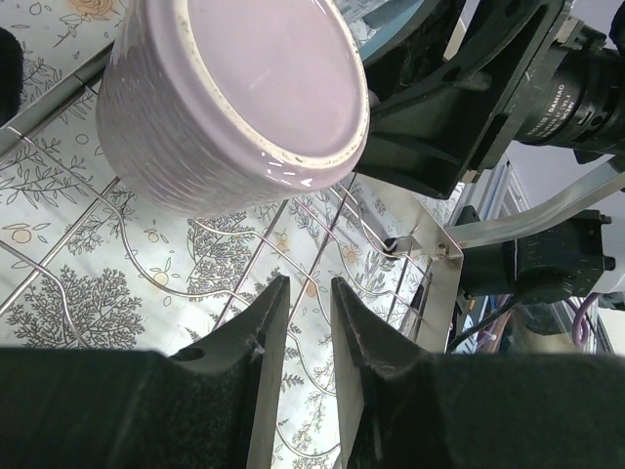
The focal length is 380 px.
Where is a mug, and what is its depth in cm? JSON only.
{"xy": [226, 98], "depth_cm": 11.8}
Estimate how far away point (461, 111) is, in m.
0.19
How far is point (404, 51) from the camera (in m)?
0.22
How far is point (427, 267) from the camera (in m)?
0.43
